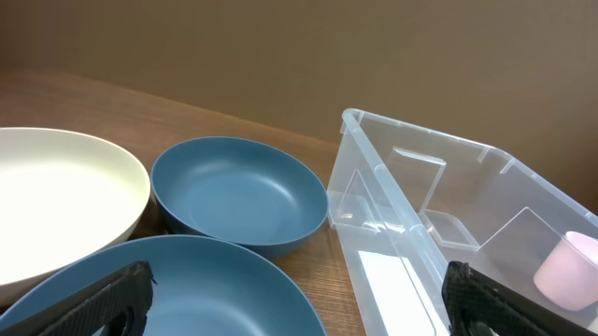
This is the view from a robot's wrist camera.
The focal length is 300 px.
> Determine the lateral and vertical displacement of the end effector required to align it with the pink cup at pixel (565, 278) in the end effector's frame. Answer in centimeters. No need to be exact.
Right 28cm / down 17cm.
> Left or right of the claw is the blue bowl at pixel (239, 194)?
Left.
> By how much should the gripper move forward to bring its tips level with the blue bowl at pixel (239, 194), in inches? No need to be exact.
About 10in.
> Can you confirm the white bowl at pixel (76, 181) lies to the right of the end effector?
No.
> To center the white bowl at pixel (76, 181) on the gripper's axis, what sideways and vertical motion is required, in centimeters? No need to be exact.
Left 25cm / down 9cm.
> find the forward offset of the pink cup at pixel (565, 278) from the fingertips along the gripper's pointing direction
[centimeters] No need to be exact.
About 16cm.
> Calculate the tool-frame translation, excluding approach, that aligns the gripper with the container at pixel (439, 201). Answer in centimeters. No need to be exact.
Right 21cm / down 18cm.
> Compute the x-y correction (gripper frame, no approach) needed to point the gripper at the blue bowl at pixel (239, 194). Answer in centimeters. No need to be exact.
Left 8cm / down 13cm.
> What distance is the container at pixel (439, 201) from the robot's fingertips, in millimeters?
About 428mm.
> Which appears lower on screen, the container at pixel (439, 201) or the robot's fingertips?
The robot's fingertips.
